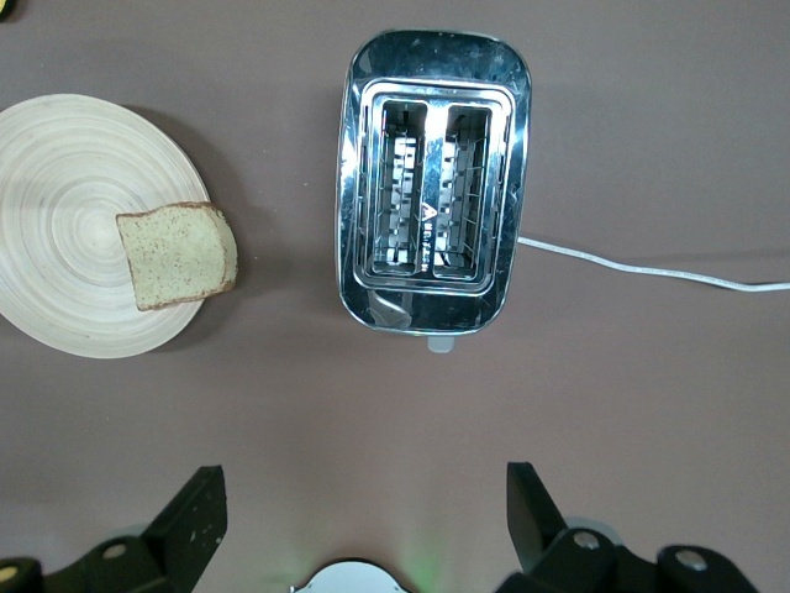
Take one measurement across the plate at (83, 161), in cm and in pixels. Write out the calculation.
Physical size ≈ 29.7 cm
Edges: (104, 101), (104, 357)
Apparent size = 357 - 101 = 256 px
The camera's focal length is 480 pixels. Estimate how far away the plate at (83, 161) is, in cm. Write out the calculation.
Distance = focal length · physical size / apparent size = 480 · 29.7 / 256 = 55.7 cm
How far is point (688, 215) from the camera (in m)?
0.57
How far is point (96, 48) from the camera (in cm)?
53.9
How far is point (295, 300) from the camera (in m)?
0.60
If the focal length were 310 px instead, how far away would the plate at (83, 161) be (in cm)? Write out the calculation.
Distance = focal length · physical size / apparent size = 310 · 29.7 / 256 = 36.0 cm
